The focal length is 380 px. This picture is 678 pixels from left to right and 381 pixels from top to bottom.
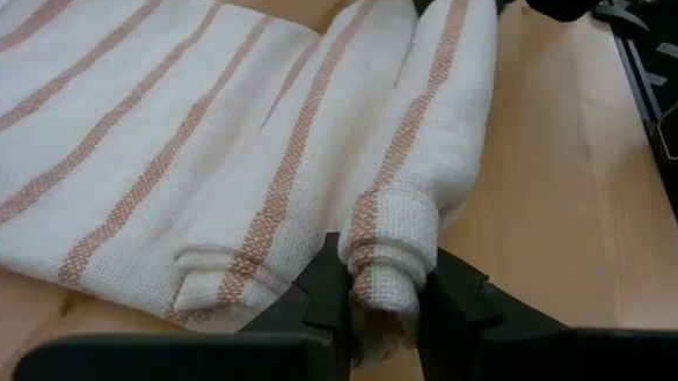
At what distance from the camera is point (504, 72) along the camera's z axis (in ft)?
0.916

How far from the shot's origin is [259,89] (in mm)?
186

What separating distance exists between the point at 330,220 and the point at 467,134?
0.162 ft

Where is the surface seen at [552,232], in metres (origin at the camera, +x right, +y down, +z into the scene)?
(0.111, 0.022, 0.193)

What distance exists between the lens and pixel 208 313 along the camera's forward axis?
0.366 feet

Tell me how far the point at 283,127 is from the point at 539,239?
0.140 meters

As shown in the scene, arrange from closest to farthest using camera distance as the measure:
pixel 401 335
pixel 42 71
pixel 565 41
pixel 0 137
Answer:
pixel 401 335
pixel 0 137
pixel 42 71
pixel 565 41

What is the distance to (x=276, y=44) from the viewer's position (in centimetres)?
20.9

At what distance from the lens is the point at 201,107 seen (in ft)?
0.558

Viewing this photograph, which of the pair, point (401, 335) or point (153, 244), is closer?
point (401, 335)

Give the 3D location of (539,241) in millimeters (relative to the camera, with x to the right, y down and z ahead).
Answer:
(101, 26, 187)

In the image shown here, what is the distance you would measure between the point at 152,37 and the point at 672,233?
307mm

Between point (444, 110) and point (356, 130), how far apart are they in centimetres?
3.5

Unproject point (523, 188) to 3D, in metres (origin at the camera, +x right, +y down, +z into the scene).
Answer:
(0.103, -0.001, 0.208)

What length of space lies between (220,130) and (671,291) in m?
0.233

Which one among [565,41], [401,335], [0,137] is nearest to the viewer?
[401,335]

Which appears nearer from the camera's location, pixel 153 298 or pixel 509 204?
pixel 153 298

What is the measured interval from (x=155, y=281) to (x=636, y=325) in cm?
20.4

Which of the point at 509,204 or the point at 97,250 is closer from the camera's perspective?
the point at 97,250

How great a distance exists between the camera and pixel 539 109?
260 mm

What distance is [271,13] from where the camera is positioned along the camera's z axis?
9.81 inches

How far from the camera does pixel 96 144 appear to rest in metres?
0.150

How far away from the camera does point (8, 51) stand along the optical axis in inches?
6.70
